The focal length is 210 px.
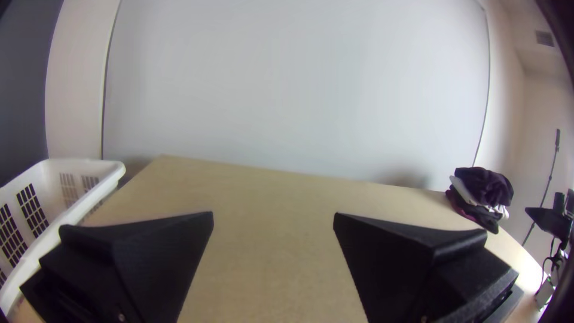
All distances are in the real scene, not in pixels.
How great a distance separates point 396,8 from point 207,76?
0.740 m

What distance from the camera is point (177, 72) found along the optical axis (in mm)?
554

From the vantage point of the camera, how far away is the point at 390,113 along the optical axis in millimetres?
653

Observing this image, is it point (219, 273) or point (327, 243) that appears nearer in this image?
point (219, 273)

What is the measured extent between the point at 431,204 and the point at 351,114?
1.347ft

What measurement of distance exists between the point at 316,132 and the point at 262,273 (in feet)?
1.700

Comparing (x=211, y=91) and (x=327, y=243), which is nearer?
(x=327, y=243)

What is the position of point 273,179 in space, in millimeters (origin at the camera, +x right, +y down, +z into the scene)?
(2, 35, 512)

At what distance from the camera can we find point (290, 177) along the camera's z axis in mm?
540

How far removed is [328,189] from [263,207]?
0.667 ft

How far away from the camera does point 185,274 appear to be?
72mm

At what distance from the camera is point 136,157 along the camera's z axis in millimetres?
648

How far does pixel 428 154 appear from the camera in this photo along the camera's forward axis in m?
0.732

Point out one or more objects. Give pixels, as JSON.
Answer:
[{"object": "dark grey wall", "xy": [23, 84]}, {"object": "small vent", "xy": [545, 39]}]

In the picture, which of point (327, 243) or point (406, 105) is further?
point (406, 105)

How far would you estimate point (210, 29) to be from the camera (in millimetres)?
512

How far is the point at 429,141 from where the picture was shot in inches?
27.88

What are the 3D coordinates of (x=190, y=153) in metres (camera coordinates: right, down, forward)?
(-0.278, -0.041, 0.660)
